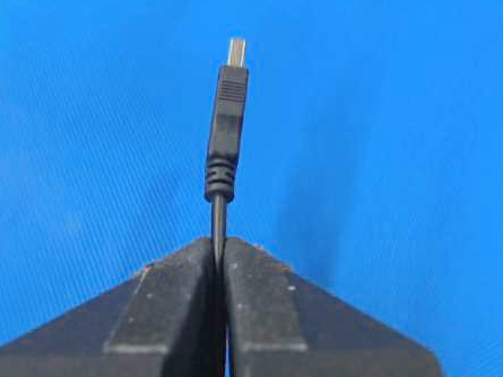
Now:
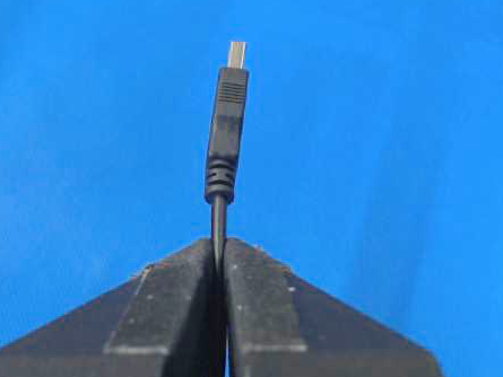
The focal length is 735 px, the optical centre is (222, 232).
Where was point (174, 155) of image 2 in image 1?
[156, 98]
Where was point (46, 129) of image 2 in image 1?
[10, 71]
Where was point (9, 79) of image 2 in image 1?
out of view
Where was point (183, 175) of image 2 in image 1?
[166, 120]
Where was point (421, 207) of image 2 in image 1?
[439, 154]
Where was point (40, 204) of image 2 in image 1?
out of view
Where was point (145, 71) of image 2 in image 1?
[123, 11]
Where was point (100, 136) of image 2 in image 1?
[70, 78]
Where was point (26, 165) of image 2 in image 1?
out of view
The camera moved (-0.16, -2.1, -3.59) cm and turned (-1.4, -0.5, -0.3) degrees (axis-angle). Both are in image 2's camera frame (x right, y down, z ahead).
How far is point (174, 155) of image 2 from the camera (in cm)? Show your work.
Same point in image 1: (156, 98)
Lens distortion: small
With the camera's turn undone = (156, 98) rotated by (1.4, 0.5, 0.3) degrees = (163, 79)
Disparity in y = 79 − 155 = -76 px
Pixels from centre = 79 − 232 = -153 px
Depth = (focal length × move down − pixels from centre × move ahead) / disparity = (735 × (-2.1) − (-153) × (-3.59)) / (-76) = (-1543.5 − 549.27) / (-76) = -2092.77 / (-76) = 27.5 cm
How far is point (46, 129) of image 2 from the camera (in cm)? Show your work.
Same point in image 1: (10, 71)
Lens distortion: small
With the camera's turn undone = (10, 71) rotated by (1.4, 0.5, 0.3) degrees = (17, 51)
Disparity in y = 51 − 129 = -78 px
Pixels from centre = 51 − 232 = -181 px
Depth = (focal length × move down − pixels from centre × move ahead) / disparity = (735 × (-2.1) − (-181) × (-3.59)) / (-78) = (-1543.5 − 649.79) / (-78) = -2193.29 / (-78) = 28.1 cm
